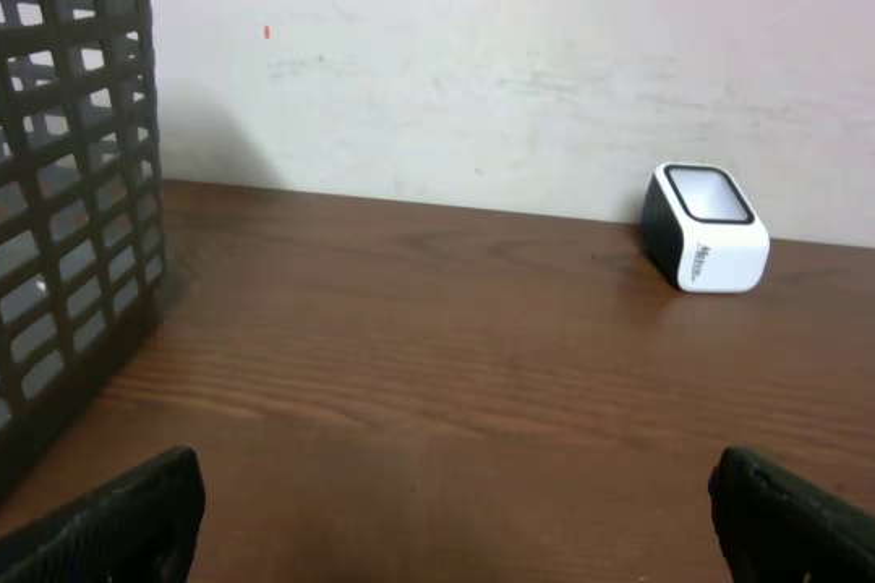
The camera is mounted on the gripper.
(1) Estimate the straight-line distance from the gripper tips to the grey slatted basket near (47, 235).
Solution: 9.6 in
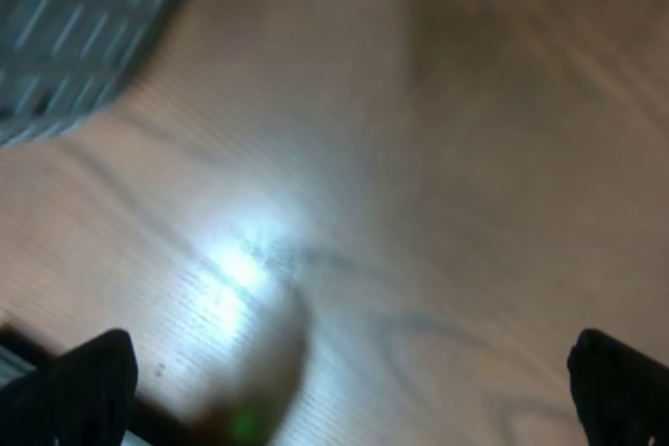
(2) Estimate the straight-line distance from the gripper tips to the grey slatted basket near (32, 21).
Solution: 7.1 in
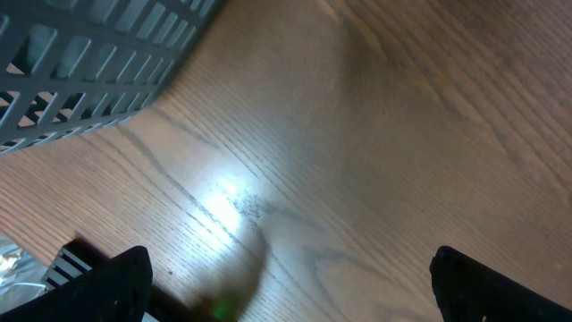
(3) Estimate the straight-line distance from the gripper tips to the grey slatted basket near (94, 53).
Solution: 6.4 in
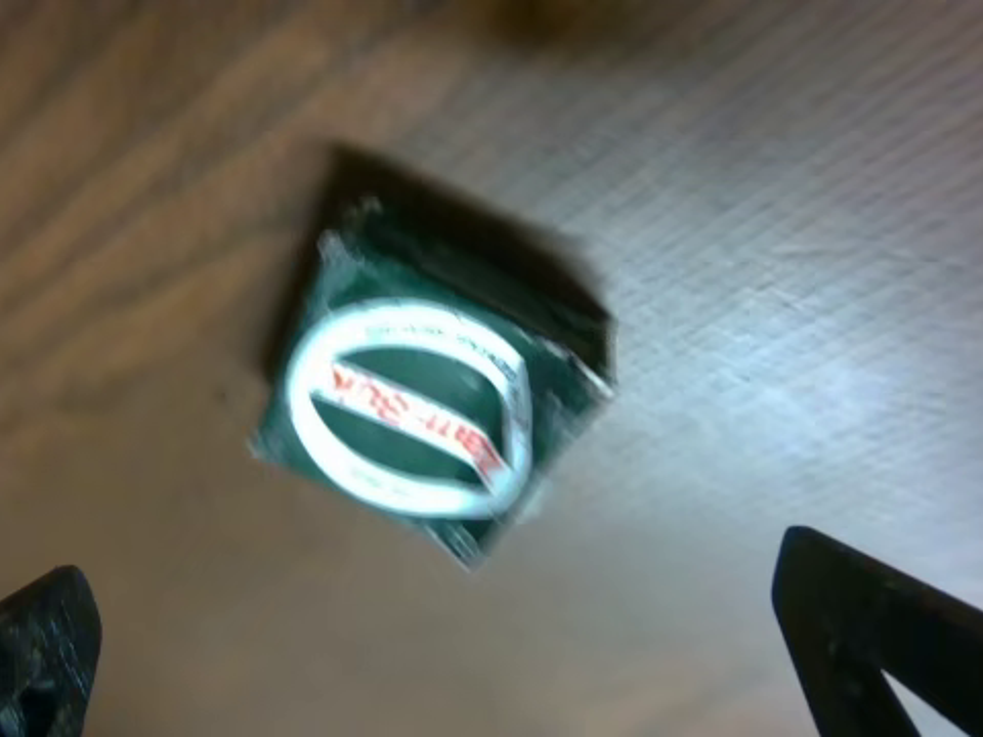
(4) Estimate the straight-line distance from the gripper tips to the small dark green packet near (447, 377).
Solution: 2.0 in
